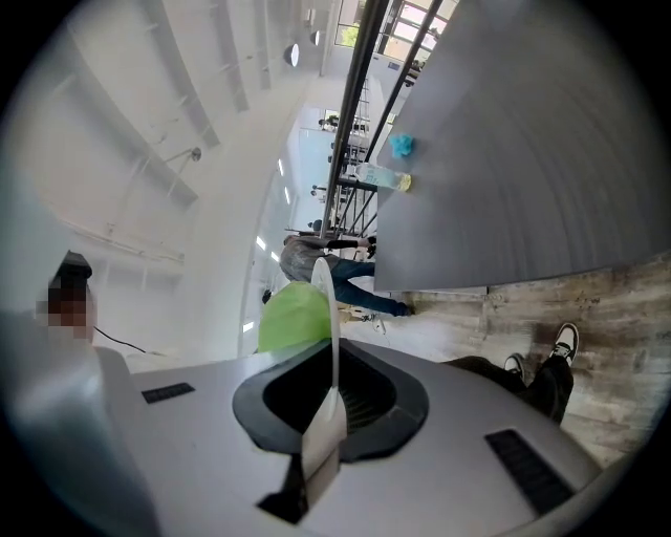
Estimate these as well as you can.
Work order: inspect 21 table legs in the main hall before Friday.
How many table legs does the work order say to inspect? The work order says to inspect 21 table legs.
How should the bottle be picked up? Grip it gently around its middle
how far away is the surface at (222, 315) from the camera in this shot 2190mm
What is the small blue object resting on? The grey tabletop
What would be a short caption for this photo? Fisheye view of a grey table in a bright workspace
